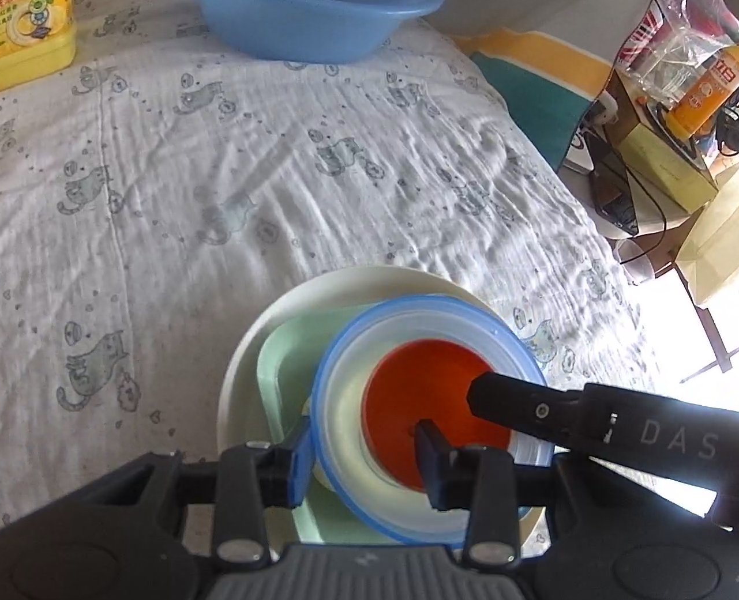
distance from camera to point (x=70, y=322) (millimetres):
201
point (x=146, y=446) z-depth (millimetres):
185
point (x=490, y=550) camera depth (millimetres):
59
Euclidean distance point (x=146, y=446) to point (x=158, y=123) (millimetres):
241
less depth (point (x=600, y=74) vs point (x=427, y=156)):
point (x=427, y=156)
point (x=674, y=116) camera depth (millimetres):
536
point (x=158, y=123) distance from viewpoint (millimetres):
286
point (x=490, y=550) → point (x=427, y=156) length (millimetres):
330
